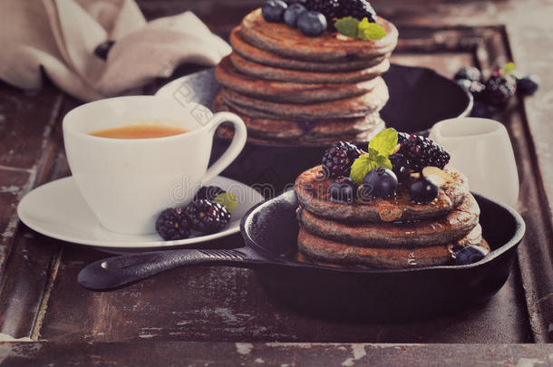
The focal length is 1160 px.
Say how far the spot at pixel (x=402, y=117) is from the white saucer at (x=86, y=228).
29.6 centimetres.

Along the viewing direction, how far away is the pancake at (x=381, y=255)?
63.1 centimetres.

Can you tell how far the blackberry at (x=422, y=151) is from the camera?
65.4 centimetres.

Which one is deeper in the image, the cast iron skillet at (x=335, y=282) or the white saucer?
The white saucer.

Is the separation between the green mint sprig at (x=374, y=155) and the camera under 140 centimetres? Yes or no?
Yes.

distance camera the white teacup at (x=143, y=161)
70.6 centimetres.

